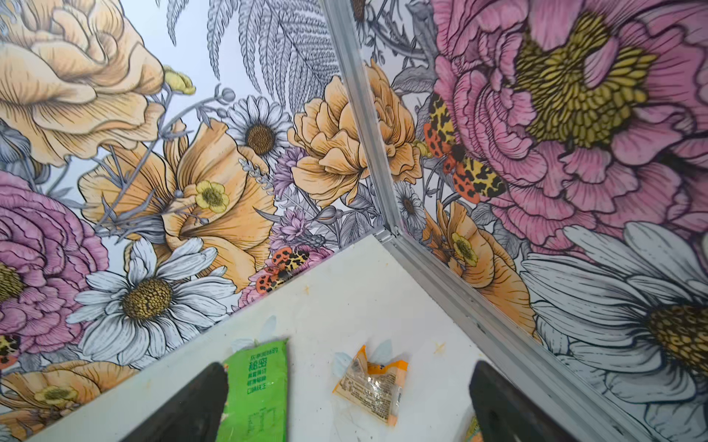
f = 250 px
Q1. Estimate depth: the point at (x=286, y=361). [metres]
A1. 0.437 metres

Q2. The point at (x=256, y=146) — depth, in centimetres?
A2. 48.4 centimetres

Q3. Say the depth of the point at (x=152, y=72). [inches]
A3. 15.2 inches

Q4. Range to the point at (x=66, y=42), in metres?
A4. 0.343 metres

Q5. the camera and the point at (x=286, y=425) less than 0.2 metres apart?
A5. no

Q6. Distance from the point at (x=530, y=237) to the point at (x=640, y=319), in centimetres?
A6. 11.3 centimetres

